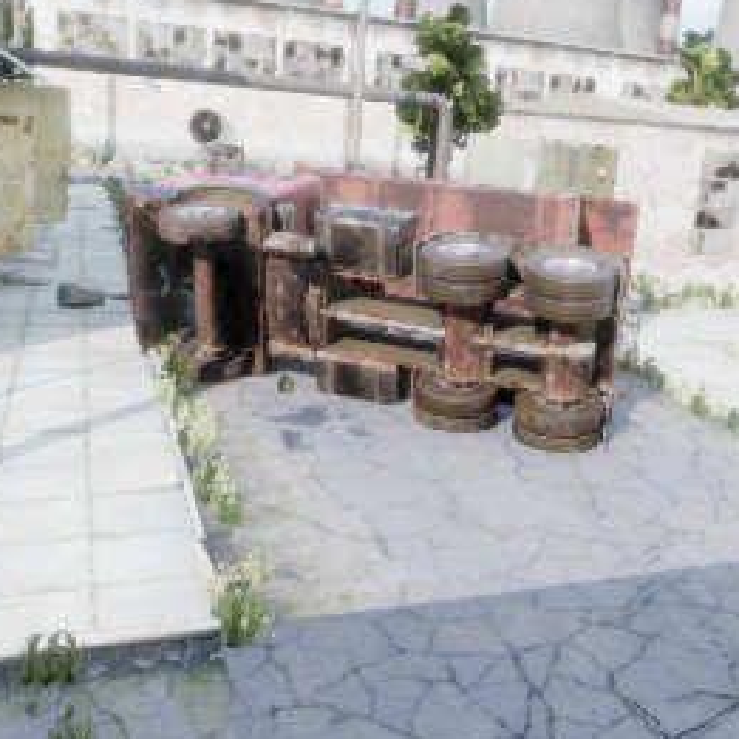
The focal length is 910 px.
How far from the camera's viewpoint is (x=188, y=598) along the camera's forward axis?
8802mm

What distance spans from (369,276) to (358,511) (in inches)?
170

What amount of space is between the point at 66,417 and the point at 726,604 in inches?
349

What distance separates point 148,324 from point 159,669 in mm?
9117

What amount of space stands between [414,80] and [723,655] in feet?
115

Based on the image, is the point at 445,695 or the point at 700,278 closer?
the point at 445,695

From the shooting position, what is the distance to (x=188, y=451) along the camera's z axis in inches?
476

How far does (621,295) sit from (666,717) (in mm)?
6942

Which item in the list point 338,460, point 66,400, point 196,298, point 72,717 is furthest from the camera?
point 196,298

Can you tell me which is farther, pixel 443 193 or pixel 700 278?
pixel 700 278

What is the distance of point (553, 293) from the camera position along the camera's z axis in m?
11.9

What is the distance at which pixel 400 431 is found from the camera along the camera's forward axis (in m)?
13.4

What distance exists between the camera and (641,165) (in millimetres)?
27166

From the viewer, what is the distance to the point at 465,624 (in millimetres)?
8552

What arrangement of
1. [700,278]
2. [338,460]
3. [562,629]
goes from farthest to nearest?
[700,278], [338,460], [562,629]

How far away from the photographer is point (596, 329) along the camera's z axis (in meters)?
12.9

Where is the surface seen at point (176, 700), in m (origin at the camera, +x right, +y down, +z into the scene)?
(-1.42, 2.50, 7.40)

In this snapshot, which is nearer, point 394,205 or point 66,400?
point 66,400

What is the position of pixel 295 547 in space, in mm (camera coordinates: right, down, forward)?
(-709, 1827, 9831)

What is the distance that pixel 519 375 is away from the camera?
1373 cm

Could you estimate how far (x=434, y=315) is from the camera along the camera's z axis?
14.0 m

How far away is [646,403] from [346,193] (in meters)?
7.66

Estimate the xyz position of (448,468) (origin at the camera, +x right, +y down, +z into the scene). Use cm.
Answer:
(111, 128, 1213)
